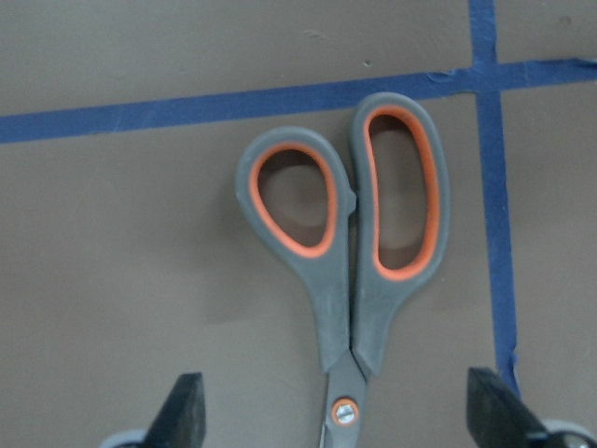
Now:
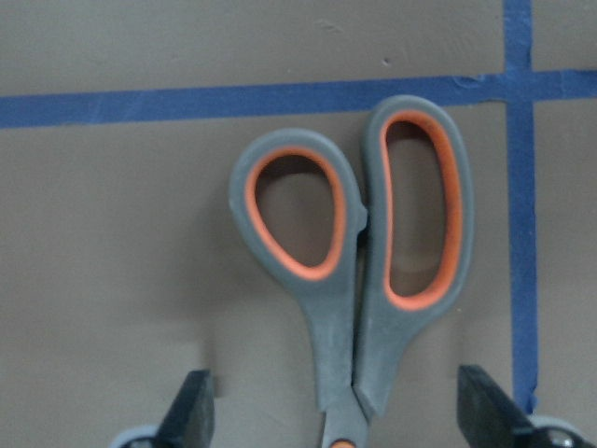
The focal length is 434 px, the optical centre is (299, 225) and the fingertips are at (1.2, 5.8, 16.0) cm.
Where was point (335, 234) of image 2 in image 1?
[329, 217]
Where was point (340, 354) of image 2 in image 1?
[338, 321]
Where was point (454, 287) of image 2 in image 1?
[435, 259]
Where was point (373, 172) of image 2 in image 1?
[359, 161]
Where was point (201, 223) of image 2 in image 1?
[213, 213]
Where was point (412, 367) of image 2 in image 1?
[402, 329]
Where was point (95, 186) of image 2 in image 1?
[120, 186]
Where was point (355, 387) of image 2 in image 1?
[353, 350]
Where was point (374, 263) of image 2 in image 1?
[364, 241]
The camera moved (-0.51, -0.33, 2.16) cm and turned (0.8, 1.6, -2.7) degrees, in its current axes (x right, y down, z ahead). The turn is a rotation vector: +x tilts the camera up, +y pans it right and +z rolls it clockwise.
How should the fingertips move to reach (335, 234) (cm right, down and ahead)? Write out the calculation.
Match in image 1: (329, 217)
Lens distortion: small
Without the rotation = (329, 217) rotated by (-0.8, -1.6, 2.7) degrees = (317, 224)
Shift in x = 317 − 335 = -18 px
Pixels from centre = 317 − 299 = 18 px
Depth = (focal length × move right − pixels from centre × move ahead) / shift = (434 × (-0.51) − 18 × 2.16) / (-18) = (-221.34 − 38.88) / (-18) = -260.22 / (-18) = 14.5 cm
Right of the camera = (x − centre x) × depth / focal length = (335 − 299) × 14.5 / 434 = 1.2 cm
Down from the camera = (y − centre y) × depth / focal length = (234 − 225) × 14.5 / 434 = 0.3 cm
From the fingertips = (right, down, depth) − fingertips = (1.2, 0.3, 14.5) − (1.2, 5.8, 16.0) = (0.0, -5.5, -1.5) cm
Would the fingertips close on that exact spot? no
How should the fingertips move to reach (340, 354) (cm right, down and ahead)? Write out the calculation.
Match in image 1: (338, 321)
Lens distortion: small
Without the rotation = (338, 321) rotated by (-0.8, -1.6, 2.7) degrees = (321, 329)
Shift in y = 329 − 354 = -25 px
Pixels from centre = 329 − 225 = 104 px
Depth = (focal length × move down − pixels from centre × move ahead) / shift = (434 × (-0.33) − 104 × 2.16) / (-25) = (-143.22 − 224.64) / (-25) = -367.86 / (-25) = 14.7 cm
Right of the camera = (x − centre x) × depth / focal length = (340 − 299) × 14.7 / 434 = 1.4 cm
Down from the camera = (y − centre y) × depth / focal length = (354 − 225) × 14.7 / 434 = 4.4 cm
From the fingertips = (right, down, depth) − fingertips = (1.4, 4.4, 14.7) − (1.2, 5.8, 16.0) = (0.2, -1.4, -1.3) cm
Would the fingertips close on that exact spot? maybe
